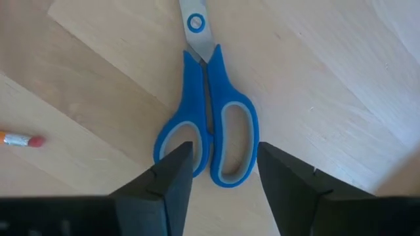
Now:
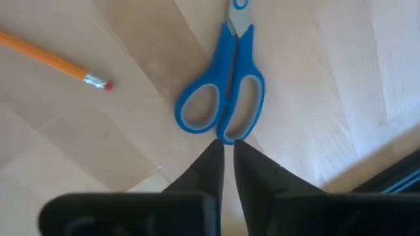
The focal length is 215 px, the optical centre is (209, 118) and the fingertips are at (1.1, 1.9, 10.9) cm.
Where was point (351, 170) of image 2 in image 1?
[403, 168]
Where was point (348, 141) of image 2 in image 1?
[378, 129]
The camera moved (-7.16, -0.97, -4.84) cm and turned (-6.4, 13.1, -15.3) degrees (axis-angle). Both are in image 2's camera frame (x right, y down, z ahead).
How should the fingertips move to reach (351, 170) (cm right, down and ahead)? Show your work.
Match in image 1: (403, 168)
Lens distortion: small
With the camera's turn undone = (403, 168) rotated by (6.4, -13.1, 15.3) degrees = (312, 173)
Parallax in x = 312 - 351 = -39 px
Pixels from centre = 312 - 209 = 103 px
Depth = (focal length · move right - pixels from centre · move ahead) / parallax = (215 · (-7.16) - 103 · (-4.84)) / (-39) = (-1539.4 - (-498.52)) / (-39) = -1040.88 / (-39) = 26.7 cm
Right of the camera ≈ 17.9 cm
Down from the camera ≈ 6.7 cm
Offset = (right, down, depth) - fingertips = (17.9, 6.7, 26.7) - (1.1, 1.9, 10.9) = (16.8, 4.8, 15.8) cm
Between the fingers? no
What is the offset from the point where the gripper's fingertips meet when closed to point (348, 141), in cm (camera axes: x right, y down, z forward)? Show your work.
Match in image 1: (378, 129)
Lens distortion: small
With the camera's turn undone = (378, 129) rotated by (6.4, -13.1, 15.3) degrees = (305, 137)
Parallax in x = 305 - 348 = -43 px
Pixels from centre = 305 - 209 = 96 px
Depth = (focal length · move right - pixels from centre · move ahead) / parallax = (215 · (-7.16) - 96 · (-4.84)) / (-43) = (-1539.4 - (-464.64)) / (-43) = -1074.76 / (-43) = 25.0 cm
Right of the camera ≈ 16.4 cm
Down from the camera ≈ 2.8 cm
Offset = (right, down, depth) - fingertips = (16.4, 2.8, 25.0) - (1.1, 1.9, 10.9) = (15.3, 0.9, 14.1) cm
Between the fingers? no
